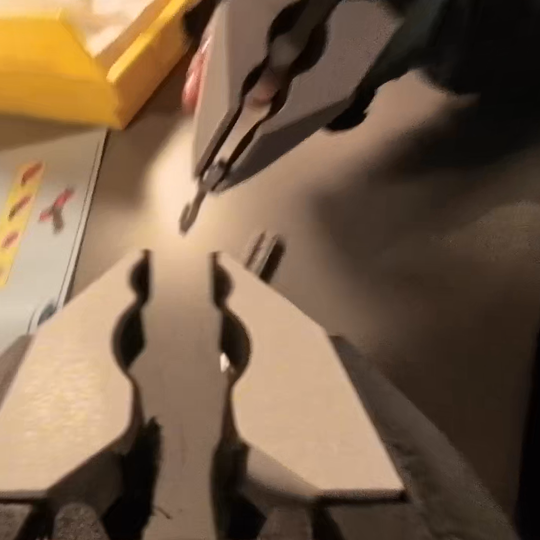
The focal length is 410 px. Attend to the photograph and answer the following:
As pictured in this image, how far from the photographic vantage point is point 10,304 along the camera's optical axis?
249 millimetres

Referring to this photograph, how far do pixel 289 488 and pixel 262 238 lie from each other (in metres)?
0.20

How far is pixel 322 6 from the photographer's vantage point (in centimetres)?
19.7

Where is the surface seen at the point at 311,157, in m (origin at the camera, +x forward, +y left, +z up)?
(0.307, -0.023, 0.078)

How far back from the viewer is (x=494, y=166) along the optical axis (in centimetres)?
28.4

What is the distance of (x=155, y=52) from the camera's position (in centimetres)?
34.2

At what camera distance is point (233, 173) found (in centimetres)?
15.5

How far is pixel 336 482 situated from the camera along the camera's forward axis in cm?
6.6

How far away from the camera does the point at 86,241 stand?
0.28m

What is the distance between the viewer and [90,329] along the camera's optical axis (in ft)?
0.29

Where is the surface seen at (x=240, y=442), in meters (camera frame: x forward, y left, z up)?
(0.070, 0.006, -0.030)

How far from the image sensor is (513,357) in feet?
0.70

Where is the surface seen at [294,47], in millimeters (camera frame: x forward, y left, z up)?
(204, -7, 102)

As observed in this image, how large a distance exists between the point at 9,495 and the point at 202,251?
21.6 centimetres
